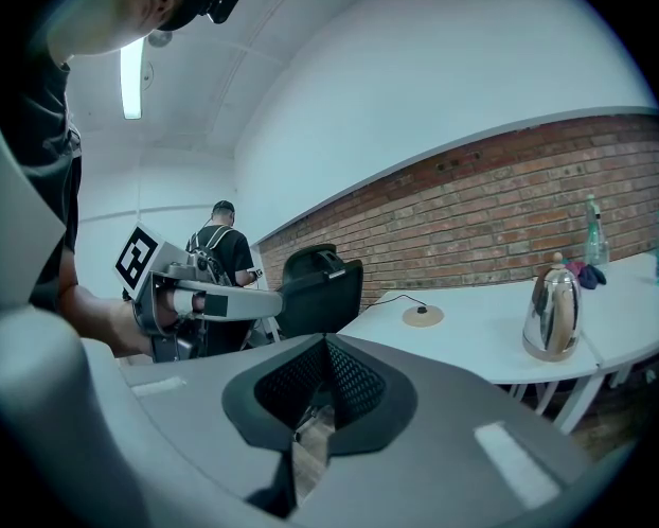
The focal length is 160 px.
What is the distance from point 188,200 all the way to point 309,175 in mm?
2026

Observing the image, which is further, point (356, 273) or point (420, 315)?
point (356, 273)

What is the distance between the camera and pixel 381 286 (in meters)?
1.039

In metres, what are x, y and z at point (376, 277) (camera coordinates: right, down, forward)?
(0.316, 0.090, 1.055)

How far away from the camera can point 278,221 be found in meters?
1.506

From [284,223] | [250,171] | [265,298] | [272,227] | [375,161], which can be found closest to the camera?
[265,298]

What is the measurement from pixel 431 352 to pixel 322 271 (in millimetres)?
455

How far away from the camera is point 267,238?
200.5 centimetres

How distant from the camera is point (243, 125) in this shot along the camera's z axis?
1764 millimetres

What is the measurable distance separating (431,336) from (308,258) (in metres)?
0.545

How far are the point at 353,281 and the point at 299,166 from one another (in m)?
1.014

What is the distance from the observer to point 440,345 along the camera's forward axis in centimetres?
40.0

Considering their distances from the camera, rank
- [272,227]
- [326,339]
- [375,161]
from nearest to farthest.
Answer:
1. [326,339]
2. [375,161]
3. [272,227]

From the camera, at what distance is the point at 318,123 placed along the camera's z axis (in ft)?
3.081

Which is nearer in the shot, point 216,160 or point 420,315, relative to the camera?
point 420,315

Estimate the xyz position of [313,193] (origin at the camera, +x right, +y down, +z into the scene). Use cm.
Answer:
(-12.1, -51.8, 111.2)

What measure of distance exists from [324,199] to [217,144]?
8.391 ft

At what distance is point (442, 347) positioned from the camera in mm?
387

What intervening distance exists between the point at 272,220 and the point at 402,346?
1.563m

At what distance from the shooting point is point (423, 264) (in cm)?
83.0

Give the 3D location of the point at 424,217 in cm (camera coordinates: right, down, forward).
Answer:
(51.4, -24.5, 77.5)

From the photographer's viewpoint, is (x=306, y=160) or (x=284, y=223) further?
(x=284, y=223)

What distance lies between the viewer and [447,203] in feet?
2.214
